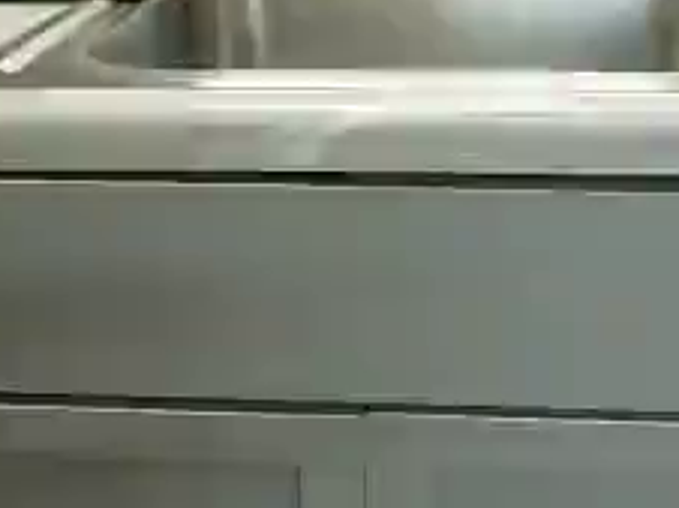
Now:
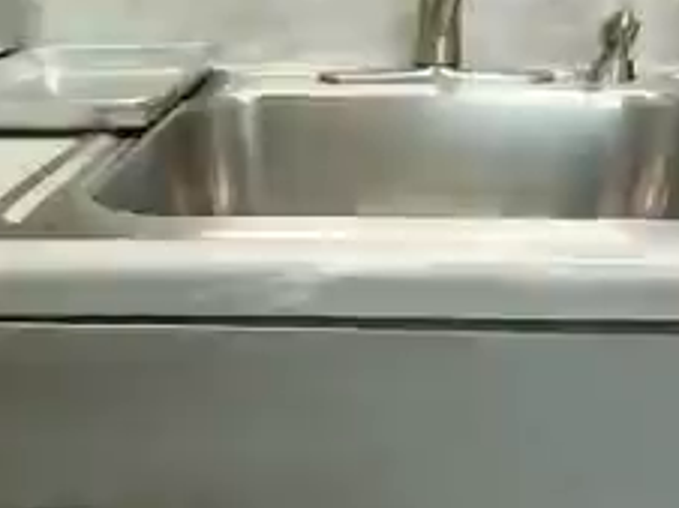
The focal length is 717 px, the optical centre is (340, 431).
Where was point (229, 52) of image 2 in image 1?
out of view
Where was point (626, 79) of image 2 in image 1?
out of view
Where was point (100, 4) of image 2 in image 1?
out of view
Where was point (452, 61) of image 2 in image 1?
out of view
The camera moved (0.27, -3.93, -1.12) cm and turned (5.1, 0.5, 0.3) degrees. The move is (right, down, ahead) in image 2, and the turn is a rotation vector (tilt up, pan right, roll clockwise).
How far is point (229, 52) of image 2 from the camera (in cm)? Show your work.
Match in image 1: out of view, so can't triangulate
Depth by eye ≈ 86.5 cm
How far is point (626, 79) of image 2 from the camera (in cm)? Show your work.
Match in image 1: out of view, so can't triangulate
Depth by eye ≈ 78.2 cm
